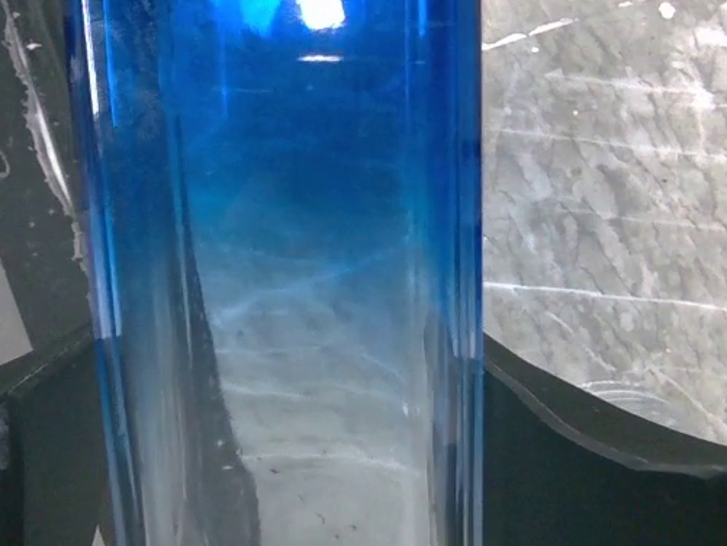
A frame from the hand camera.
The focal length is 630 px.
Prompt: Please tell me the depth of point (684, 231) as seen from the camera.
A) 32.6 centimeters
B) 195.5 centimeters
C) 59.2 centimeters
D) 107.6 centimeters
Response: A

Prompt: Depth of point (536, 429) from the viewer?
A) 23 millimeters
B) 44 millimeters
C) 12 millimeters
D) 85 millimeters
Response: D

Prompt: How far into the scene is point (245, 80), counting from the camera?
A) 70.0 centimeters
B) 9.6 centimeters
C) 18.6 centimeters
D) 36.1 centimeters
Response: B

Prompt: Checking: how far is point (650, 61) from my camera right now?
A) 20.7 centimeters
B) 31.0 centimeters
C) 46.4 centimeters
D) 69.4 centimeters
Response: B

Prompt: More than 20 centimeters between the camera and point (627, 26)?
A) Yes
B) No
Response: A

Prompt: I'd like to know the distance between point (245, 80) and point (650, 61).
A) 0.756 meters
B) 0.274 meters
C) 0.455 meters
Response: B

